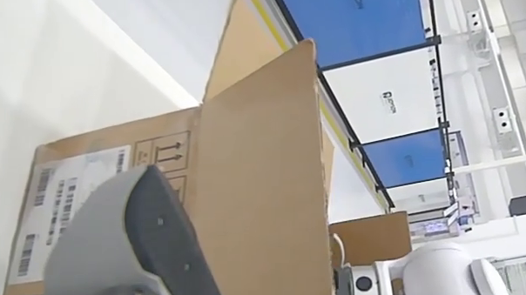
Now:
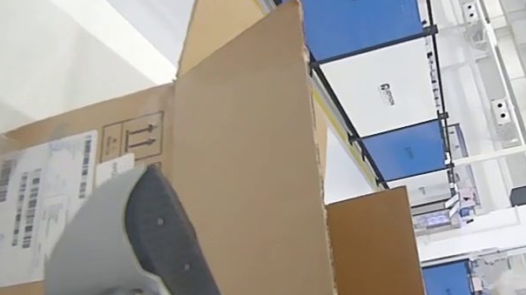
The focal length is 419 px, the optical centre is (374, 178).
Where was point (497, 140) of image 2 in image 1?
[498, 149]
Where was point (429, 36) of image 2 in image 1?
[432, 46]
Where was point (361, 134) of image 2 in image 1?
[362, 140]
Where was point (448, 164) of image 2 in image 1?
[448, 172]
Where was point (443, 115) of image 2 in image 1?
[444, 123]
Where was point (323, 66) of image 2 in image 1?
[327, 73]
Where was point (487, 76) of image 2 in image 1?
[489, 84]
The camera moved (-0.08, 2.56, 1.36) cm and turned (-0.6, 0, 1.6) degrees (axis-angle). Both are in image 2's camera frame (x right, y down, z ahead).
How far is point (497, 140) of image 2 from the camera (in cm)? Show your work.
Same point in image 1: (498, 149)
Lens distortion: small
Corrected for the turn = (498, 149) rotated by (0.6, 0, -1.6) degrees = (497, 141)
Disparity in y = 141 - 140 = 1 px, too small to triangulate
Depth by eye ~ 674.2 cm
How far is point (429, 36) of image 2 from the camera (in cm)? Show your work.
Same point in image 1: (432, 46)
Lens distortion: small
Corrected for the turn = (432, 46) rotated by (0.6, 0, -1.6) degrees = (428, 40)
Disparity in y = 40 - 36 = 4 px, too small to triangulate
Depth by eye ~ 320.4 cm
